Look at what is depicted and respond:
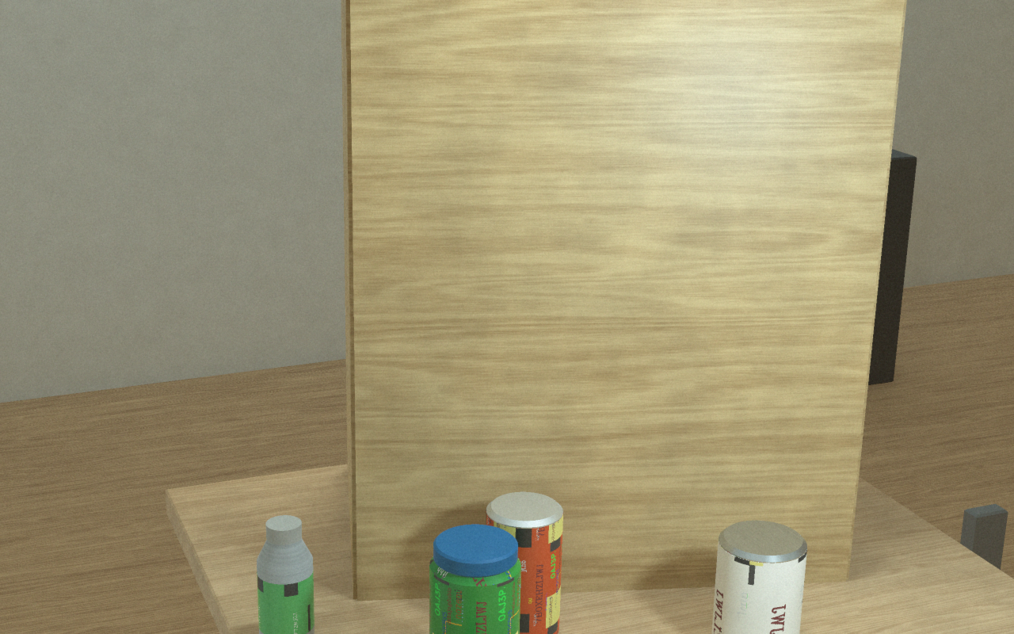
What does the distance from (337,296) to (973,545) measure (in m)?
1.933

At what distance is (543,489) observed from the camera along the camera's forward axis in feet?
4.457

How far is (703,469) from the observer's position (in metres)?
1.371

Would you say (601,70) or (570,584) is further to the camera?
(570,584)

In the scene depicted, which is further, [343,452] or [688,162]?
[343,452]

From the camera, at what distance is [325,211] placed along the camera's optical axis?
394.0 centimetres

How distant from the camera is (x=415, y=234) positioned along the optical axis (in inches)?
50.03

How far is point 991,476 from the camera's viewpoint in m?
3.422

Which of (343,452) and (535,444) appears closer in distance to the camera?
(535,444)

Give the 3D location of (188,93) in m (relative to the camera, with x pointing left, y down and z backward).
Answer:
(0.783, -0.551, -3.700)

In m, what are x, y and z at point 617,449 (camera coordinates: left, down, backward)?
(-0.100, 0.120, -1.355)

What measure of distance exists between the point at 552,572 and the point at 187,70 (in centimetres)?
266.8

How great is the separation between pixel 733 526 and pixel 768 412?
5.05 inches

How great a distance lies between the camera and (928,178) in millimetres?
4751

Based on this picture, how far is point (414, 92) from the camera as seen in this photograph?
1233 millimetres

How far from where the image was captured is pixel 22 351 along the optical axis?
3.716 m

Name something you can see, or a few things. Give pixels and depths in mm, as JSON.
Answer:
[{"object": "bottle", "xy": [285, 579], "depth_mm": 1259}]

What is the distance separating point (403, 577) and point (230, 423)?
7.659ft
